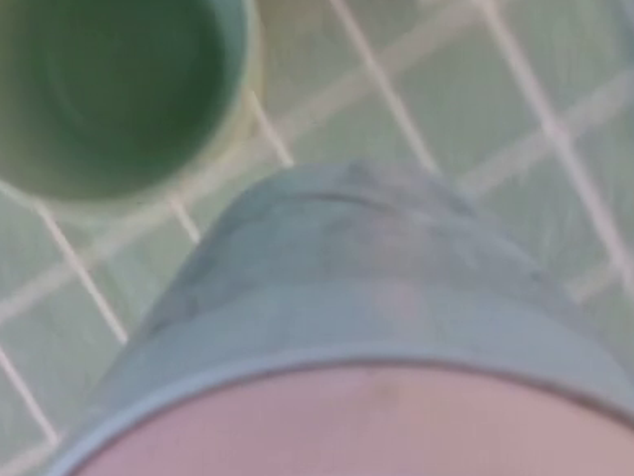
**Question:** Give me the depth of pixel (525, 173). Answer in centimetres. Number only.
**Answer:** 34.7

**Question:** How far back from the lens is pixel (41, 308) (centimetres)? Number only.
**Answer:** 33.9

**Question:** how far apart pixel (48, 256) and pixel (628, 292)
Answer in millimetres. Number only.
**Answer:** 204

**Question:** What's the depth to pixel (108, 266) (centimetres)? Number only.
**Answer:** 33.8

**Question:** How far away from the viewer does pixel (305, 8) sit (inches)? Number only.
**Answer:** 13.2

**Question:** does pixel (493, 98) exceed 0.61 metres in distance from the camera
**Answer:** no

